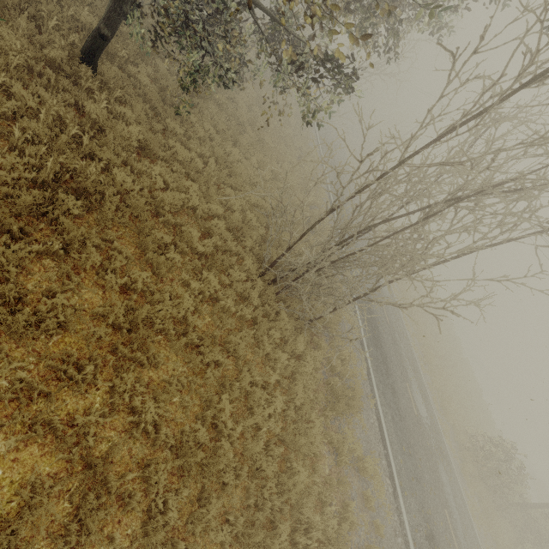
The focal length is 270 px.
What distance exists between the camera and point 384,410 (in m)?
11.3

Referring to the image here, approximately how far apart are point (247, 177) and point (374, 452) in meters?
11.4

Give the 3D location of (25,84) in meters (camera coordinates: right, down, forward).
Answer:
(-5.59, -4.26, 6.16)

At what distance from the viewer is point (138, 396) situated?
16.7ft

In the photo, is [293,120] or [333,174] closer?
[293,120]

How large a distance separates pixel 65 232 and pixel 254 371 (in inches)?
199

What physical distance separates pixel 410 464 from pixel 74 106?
1610 cm

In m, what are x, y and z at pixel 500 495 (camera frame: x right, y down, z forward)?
(13.20, 12.90, 16.03)

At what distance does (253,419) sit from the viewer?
255 inches

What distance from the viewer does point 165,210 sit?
732 centimetres

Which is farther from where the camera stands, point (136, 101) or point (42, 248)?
point (136, 101)

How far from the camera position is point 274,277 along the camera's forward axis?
956cm

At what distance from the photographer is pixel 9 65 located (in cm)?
579

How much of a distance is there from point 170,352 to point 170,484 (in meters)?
2.34

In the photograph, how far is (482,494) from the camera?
15.2 meters

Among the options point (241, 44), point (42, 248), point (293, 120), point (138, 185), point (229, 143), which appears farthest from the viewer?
point (293, 120)

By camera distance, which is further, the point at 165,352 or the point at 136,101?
the point at 136,101

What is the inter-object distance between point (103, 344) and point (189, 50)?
747 cm

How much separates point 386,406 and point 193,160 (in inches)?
476

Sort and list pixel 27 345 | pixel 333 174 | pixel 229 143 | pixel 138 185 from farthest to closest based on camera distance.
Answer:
pixel 333 174
pixel 229 143
pixel 138 185
pixel 27 345

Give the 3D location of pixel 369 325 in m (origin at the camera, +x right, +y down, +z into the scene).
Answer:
(4.90, 2.64, 14.18)
